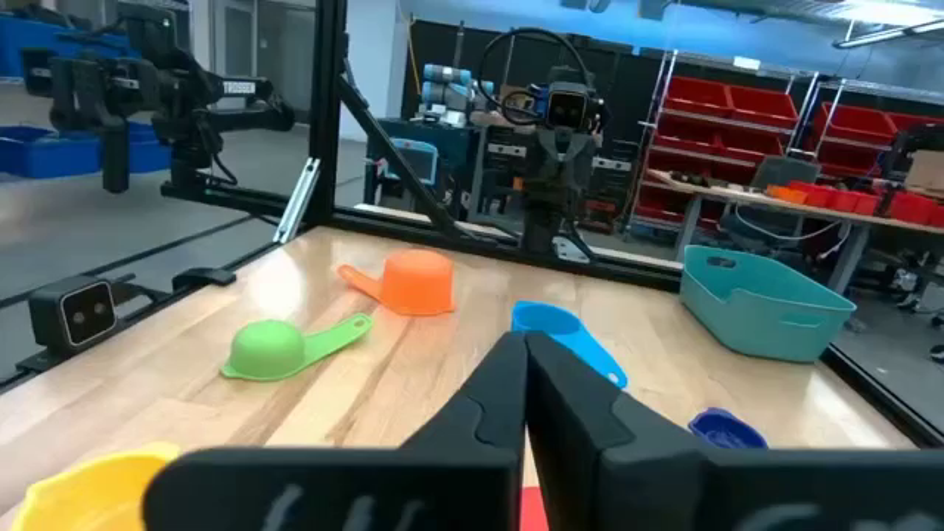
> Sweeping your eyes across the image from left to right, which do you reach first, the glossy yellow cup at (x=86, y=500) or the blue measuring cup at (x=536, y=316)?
the glossy yellow cup
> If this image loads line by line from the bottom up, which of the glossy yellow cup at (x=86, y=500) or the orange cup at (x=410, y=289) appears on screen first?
the glossy yellow cup
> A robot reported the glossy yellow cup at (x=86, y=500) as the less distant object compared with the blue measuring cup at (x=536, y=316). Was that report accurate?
yes
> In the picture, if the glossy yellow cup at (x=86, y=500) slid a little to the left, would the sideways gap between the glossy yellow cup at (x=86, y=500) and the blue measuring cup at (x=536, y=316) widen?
yes
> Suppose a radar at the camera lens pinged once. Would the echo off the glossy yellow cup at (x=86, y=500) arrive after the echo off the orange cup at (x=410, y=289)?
no
